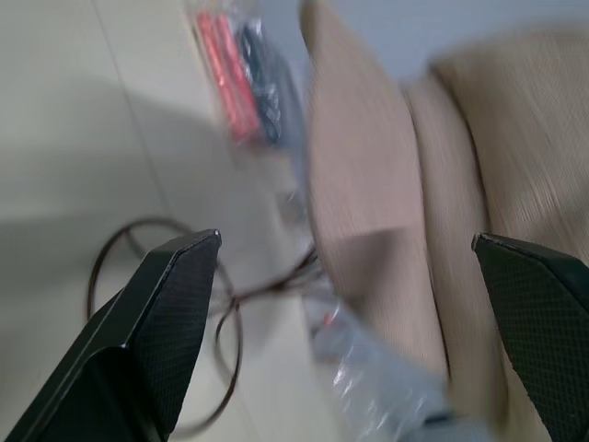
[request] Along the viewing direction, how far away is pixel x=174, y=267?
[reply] It's 7.3 centimeters away.
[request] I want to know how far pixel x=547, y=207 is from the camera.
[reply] Somewhere near 12.1 centimeters.
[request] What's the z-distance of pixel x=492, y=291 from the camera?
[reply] Its depth is about 9.5 centimeters.
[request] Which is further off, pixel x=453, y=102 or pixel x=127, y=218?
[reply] Pixel x=127, y=218 is further.
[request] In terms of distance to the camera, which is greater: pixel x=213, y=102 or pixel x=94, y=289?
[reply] Pixel x=213, y=102 is the more distant one.
